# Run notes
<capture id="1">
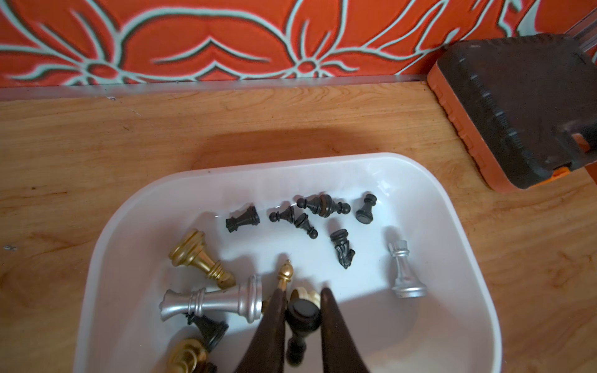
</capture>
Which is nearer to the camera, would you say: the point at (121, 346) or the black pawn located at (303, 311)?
The black pawn located at (303, 311), it seems.

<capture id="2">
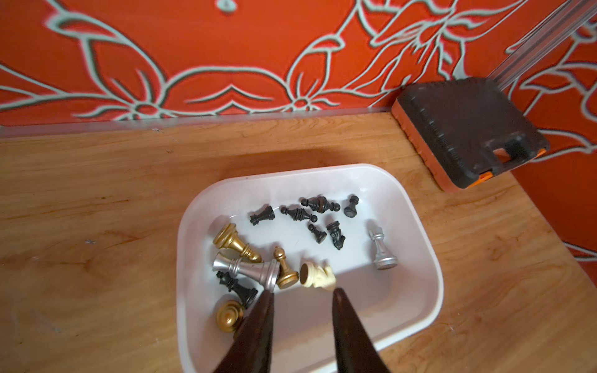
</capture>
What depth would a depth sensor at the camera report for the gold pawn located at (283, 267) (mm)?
Around 224 millimeters.

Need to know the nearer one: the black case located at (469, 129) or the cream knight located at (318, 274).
The cream knight is closer.

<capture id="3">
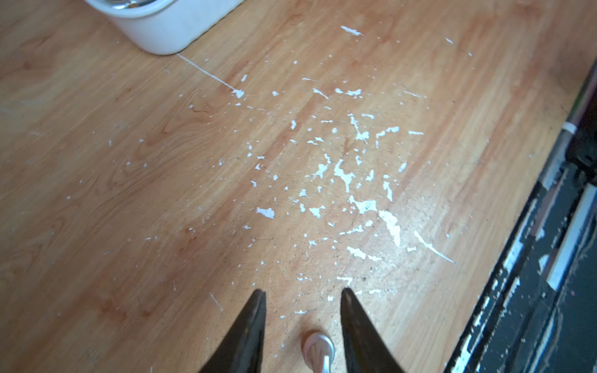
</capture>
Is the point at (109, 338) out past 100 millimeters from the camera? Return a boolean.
true

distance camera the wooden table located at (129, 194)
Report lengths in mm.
Somewhere near 220 millimeters.

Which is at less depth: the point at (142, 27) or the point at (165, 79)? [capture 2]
The closer one is the point at (142, 27).

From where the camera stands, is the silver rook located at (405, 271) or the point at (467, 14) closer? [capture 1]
The silver rook located at (405, 271) is closer.

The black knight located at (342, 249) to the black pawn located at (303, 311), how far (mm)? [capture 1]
My estimate is 113 millimeters.

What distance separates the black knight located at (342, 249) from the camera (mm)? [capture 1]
Its depth is about 194 millimeters.

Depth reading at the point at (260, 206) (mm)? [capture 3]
226 millimeters or so.

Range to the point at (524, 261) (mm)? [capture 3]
Estimated at 231 millimeters.

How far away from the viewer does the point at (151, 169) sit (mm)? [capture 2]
Roughly 257 millimeters.

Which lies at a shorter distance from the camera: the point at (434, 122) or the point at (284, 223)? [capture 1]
The point at (284, 223) is the nearer one.

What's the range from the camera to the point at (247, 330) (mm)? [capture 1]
Looks like 165 millimeters.

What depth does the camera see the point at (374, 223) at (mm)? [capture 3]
230 millimeters, roughly.

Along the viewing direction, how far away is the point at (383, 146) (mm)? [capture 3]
Roughly 251 millimeters from the viewpoint.

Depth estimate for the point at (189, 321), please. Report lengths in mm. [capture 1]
The point at (189, 321) sits about 153 millimeters away.

